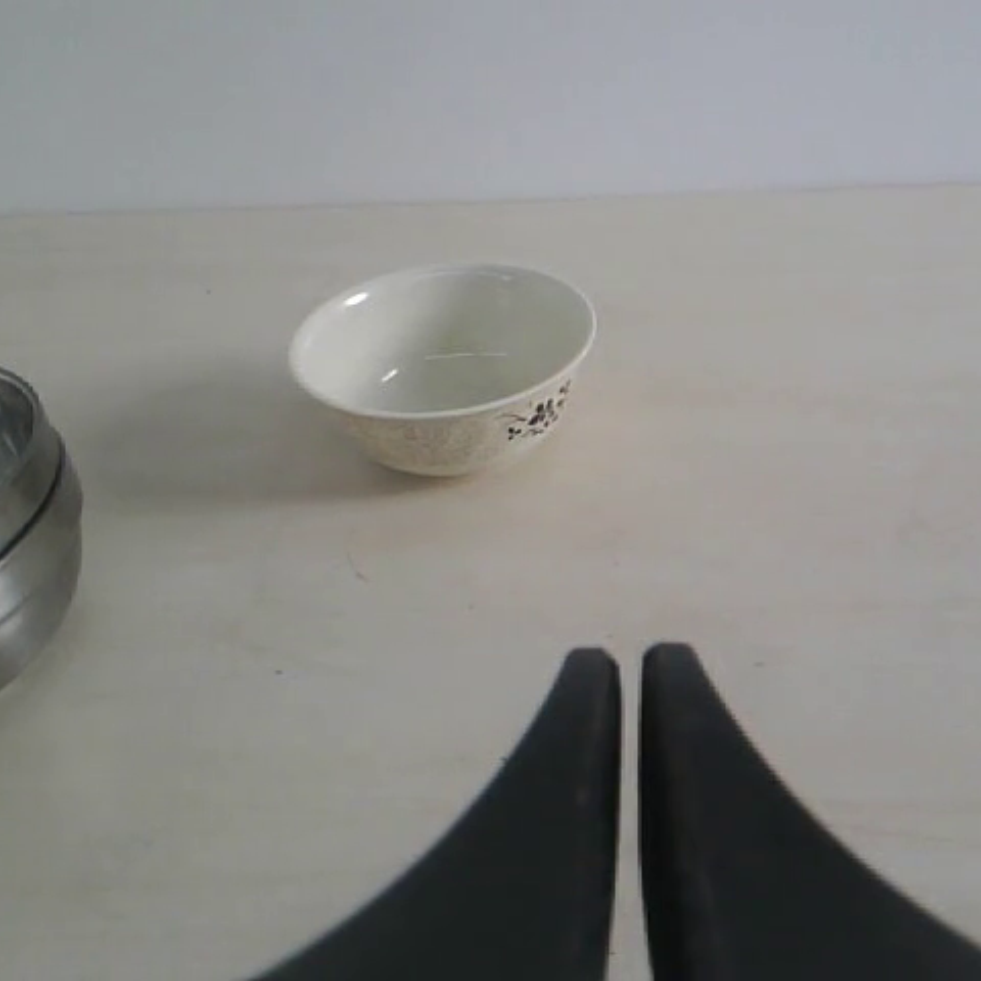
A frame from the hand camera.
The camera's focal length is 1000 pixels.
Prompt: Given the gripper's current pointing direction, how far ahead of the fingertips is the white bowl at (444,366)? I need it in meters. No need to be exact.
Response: About 0.36 m.

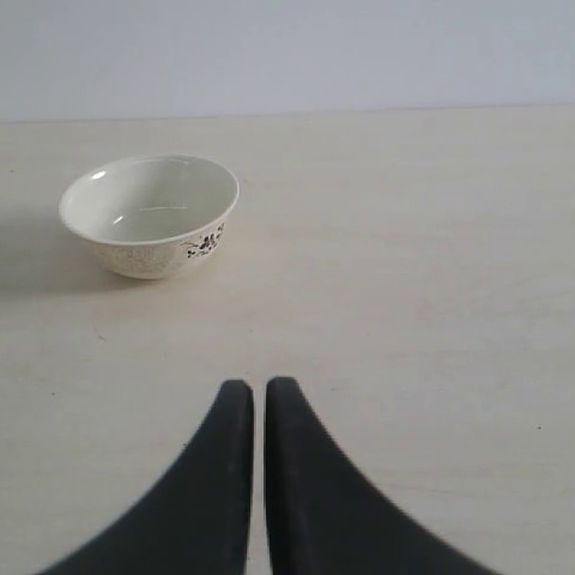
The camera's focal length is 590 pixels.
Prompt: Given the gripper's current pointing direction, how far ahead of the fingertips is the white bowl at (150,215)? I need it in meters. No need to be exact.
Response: About 0.36 m.

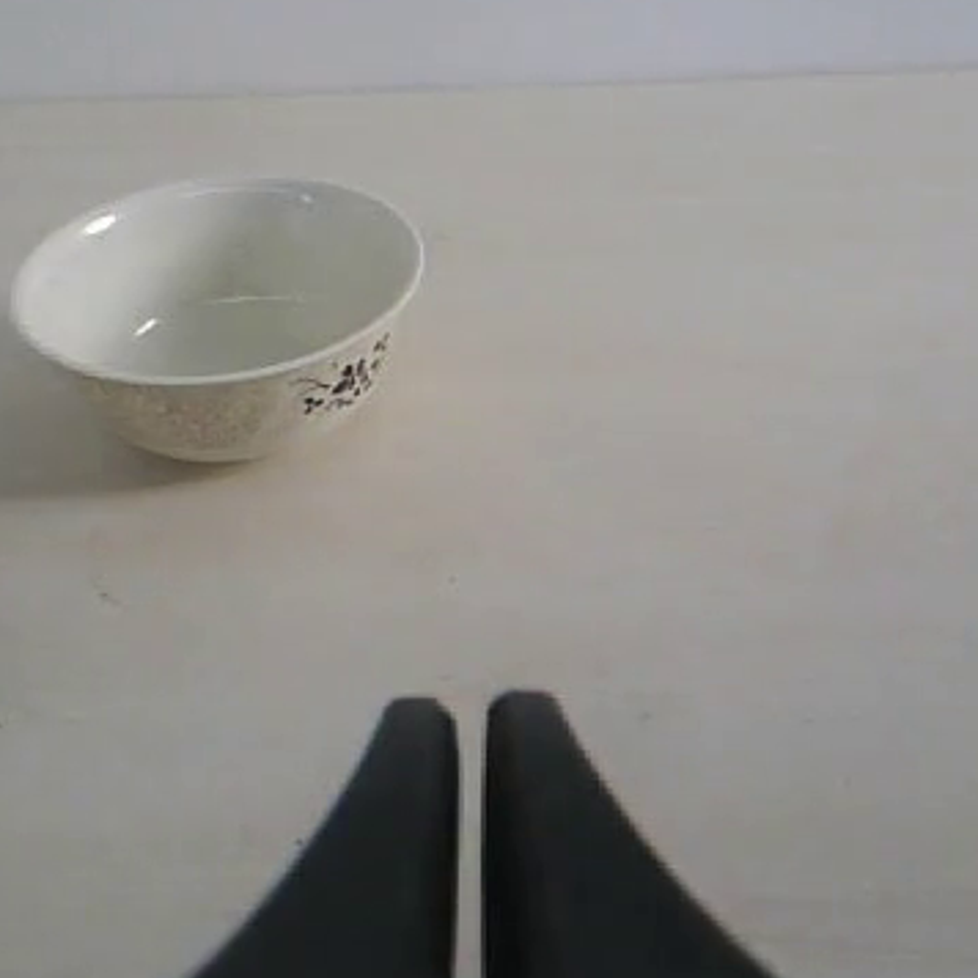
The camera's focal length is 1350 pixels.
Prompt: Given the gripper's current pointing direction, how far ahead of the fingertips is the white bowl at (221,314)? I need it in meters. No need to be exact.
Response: About 0.36 m.

